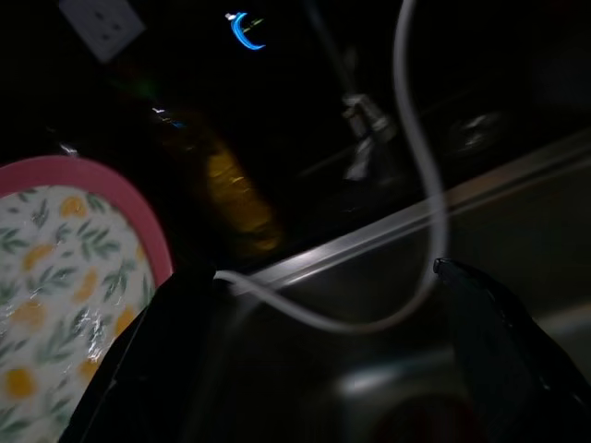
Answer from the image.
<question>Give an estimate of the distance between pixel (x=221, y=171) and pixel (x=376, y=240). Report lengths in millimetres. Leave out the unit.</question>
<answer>209</answer>
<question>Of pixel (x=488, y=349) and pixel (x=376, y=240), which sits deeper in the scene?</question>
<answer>pixel (x=376, y=240)</answer>
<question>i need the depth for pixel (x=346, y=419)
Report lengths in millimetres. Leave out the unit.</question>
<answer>466</answer>
